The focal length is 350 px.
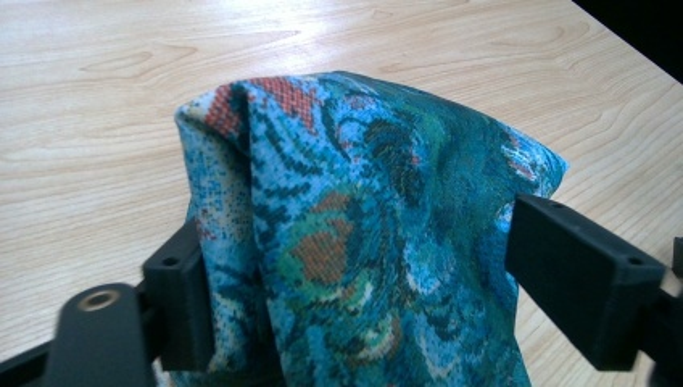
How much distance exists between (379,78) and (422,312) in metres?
0.190

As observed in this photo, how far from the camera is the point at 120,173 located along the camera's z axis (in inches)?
6.19

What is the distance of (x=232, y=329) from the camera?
63 mm

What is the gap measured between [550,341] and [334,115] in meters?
0.158

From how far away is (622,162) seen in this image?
24.2cm

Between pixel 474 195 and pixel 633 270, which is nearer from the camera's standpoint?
pixel 633 270

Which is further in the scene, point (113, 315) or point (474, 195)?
point (474, 195)

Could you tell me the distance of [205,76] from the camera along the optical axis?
0.199 m

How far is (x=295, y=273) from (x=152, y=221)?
0.124 m

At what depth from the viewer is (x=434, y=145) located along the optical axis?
8.7cm

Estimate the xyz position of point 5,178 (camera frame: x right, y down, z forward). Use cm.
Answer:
(-14.1, -0.7, 14.5)

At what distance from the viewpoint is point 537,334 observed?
0.161 meters

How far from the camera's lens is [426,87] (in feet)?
0.778

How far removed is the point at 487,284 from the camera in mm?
83

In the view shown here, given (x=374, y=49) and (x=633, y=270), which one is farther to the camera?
(x=374, y=49)

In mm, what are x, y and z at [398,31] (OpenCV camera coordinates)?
(44, -124, 266)

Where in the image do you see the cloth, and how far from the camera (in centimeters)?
(355,242), 6.0 centimeters

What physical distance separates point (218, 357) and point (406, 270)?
0.040m
